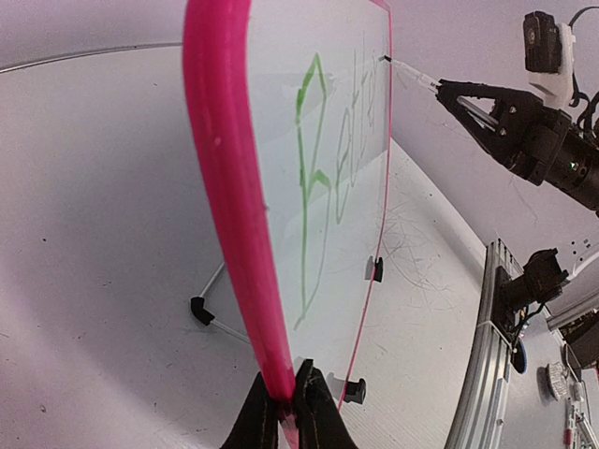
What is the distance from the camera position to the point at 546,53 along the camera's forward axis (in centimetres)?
17.9

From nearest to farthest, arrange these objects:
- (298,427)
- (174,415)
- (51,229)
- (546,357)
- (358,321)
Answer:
(298,427), (174,415), (51,229), (358,321), (546,357)

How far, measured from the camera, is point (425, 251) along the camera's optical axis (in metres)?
0.50

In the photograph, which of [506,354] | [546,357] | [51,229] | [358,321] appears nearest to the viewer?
[51,229]

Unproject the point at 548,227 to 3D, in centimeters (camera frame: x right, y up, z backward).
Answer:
(60.7, -2.2, -58.3)

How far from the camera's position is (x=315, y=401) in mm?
72

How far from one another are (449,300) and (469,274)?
0.13 metres

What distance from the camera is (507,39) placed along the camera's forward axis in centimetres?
49.0

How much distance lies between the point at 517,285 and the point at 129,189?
66.1cm

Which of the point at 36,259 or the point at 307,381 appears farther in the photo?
the point at 36,259

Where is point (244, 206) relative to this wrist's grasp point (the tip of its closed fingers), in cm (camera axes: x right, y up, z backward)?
(-0.7, 5.4, 4.9)

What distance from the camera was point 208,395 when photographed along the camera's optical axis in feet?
0.71

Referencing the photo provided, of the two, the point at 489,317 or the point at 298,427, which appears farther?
the point at 489,317

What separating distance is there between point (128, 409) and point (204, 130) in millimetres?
232

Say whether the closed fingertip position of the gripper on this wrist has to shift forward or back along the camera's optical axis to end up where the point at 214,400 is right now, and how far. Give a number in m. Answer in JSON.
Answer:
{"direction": "forward", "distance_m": 0.124}

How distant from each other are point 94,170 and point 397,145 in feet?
2.04

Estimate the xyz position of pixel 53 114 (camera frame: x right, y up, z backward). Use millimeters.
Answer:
(-267, 117, -277)

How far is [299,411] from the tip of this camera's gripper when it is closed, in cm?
2.3

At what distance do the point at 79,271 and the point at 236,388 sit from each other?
16.0 cm

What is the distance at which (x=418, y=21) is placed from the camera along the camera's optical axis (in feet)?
1.91

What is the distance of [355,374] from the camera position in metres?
0.29

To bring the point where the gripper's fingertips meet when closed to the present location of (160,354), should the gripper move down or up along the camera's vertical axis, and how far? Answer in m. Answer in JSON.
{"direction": "down", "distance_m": 0.053}

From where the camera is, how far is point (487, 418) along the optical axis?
0.33 metres

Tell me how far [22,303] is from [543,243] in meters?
0.92

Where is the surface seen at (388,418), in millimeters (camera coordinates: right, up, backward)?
(103, -211, -281)

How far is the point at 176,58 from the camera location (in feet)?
1.49

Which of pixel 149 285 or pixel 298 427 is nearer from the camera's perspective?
pixel 298 427
